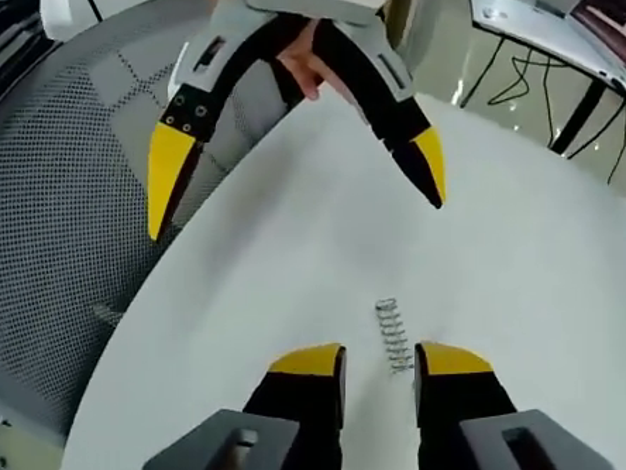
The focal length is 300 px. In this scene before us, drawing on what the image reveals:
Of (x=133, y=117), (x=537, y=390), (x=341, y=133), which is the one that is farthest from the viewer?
(x=341, y=133)

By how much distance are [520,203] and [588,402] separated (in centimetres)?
22.2

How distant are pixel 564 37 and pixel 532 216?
322mm

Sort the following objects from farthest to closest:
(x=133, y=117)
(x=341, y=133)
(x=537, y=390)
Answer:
1. (x=341, y=133)
2. (x=133, y=117)
3. (x=537, y=390)

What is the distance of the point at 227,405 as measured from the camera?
16.8 cm

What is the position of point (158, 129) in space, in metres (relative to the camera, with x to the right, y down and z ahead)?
(-0.069, -0.044, 0.113)

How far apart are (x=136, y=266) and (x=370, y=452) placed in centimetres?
23.7

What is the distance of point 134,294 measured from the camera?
0.777 ft

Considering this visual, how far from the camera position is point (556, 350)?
17.5 centimetres

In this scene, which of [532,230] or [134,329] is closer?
[134,329]

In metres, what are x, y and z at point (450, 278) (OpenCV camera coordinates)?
(0.107, 0.036, 0.217)

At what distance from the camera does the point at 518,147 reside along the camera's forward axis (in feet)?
1.035

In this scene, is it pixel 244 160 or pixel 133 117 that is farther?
pixel 244 160

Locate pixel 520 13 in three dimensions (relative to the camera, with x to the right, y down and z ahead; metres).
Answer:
(0.319, -0.364, 0.295)

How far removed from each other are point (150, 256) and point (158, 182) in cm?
16.8

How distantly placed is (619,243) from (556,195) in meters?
0.123

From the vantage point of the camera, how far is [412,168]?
0.169 meters

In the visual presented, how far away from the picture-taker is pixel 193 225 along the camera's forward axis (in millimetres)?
243

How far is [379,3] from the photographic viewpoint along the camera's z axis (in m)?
0.120

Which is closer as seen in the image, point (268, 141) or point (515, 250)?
point (515, 250)

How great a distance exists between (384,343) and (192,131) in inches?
6.76

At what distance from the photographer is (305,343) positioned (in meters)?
0.193

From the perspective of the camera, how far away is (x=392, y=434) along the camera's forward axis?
0.514 feet
